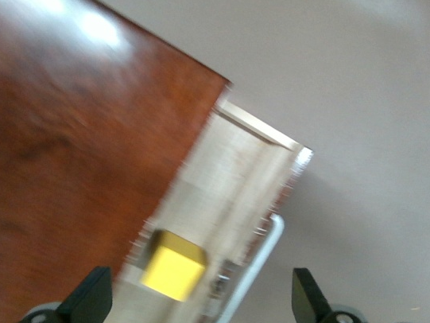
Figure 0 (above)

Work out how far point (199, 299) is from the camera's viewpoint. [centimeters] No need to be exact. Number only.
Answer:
35
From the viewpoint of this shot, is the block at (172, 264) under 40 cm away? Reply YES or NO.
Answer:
YES.
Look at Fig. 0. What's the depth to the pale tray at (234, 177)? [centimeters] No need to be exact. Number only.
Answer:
41
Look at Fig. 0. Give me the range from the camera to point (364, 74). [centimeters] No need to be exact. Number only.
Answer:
49
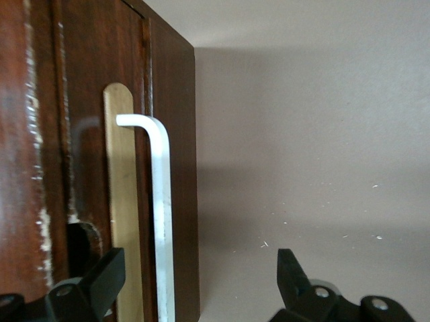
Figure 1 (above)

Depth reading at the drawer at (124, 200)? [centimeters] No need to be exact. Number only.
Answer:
17
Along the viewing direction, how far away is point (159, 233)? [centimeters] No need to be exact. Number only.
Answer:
17
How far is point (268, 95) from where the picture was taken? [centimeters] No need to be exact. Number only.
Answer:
29
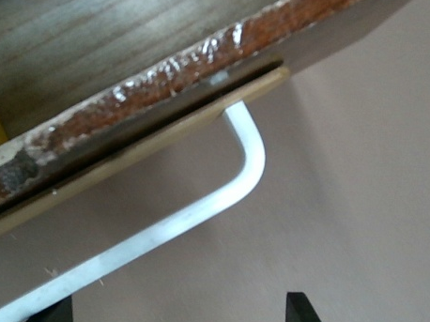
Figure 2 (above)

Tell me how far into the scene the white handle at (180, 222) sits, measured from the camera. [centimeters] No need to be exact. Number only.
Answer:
13
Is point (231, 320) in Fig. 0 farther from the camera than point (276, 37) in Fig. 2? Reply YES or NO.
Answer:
YES.
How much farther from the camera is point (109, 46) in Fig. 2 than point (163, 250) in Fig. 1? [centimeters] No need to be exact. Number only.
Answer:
8
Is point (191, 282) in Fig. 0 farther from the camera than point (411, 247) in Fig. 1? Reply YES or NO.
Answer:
YES.
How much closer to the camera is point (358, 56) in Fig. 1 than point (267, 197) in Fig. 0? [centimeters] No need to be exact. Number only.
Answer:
6
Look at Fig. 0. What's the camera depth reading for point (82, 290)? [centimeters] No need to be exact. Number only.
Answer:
13
